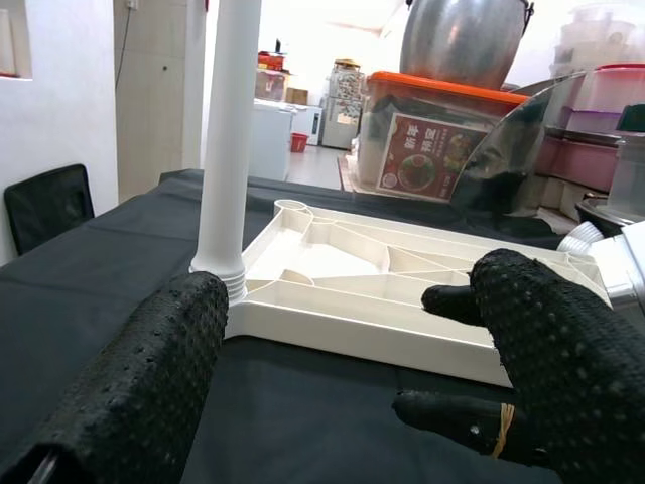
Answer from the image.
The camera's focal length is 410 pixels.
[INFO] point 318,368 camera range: 13.0 inches
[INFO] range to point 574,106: 40.4 inches
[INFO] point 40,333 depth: 12.4 inches
